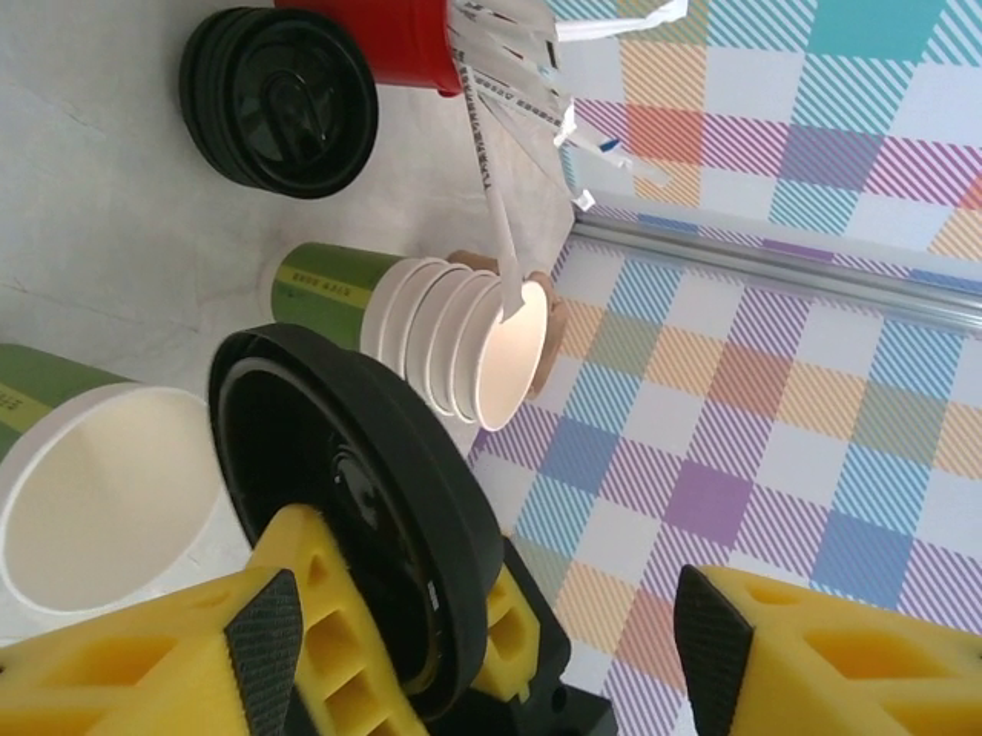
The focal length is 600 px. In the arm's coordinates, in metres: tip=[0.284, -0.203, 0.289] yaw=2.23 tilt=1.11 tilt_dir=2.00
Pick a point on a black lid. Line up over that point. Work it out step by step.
Black lid: pixel (312, 436)
Going straight down, the gripper lands at: (431, 572)
Offset right in the image ≈ 0.020 m (measured in the arm's xy plane; from this camera angle, the point appears left of the landing spot)
Offset up in the image ≈ -0.005 m (measured in the arm's xy plane; from this camera angle, the point appears above the landing spot)
Image right, in the arm's axes = (cos(yaw), sin(yaw)) = (cos(2.23), sin(2.23)) = (-0.612, 0.790)
Image up, in the arm's axes = (-sin(yaw), cos(yaw)) = (-0.790, -0.612)
Move = offset right × image right + offset up × image up = 0.020 × (-0.612, 0.790) + (-0.005) × (-0.790, -0.612) = (-0.008, 0.019) m
Goal = tip + move = (0.284, -0.203) + (-0.008, 0.019) = (0.276, -0.184) m
Distance to move = √((-0.008)² + 0.019²) = 0.021 m
Lined up to begin with (within 0.02 m)? 0.021 ≥ 0.02, so no
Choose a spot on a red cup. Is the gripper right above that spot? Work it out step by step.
Red cup: pixel (401, 34)
Going straight down, the gripper lands at: (431, 572)
Offset right in the image ≈ 0.247 m (measured in the arm's xy plane; from this camera angle, the point appears left of the landing spot)
Offset up in the image ≈ 0.031 m
Image right, in the arm's axes = (cos(yaw), sin(yaw)) = (cos(2.23), sin(2.23)) = (-0.612, 0.790)
Image up, in the arm's axes = (-sin(yaw), cos(yaw)) = (-0.790, -0.612)
Move = offset right × image right + offset up × image up = 0.247 × (-0.612, 0.790) + 0.031 × (-0.790, -0.612) = (-0.176, 0.176) m
Goal = tip + move = (0.284, -0.203) + (-0.176, 0.176) = (0.108, -0.027) m
Distance to move = √((-0.176)² + 0.176²) = 0.249 m
Lined up (within 0.02 m)? 0.249 ≥ 0.02, so no
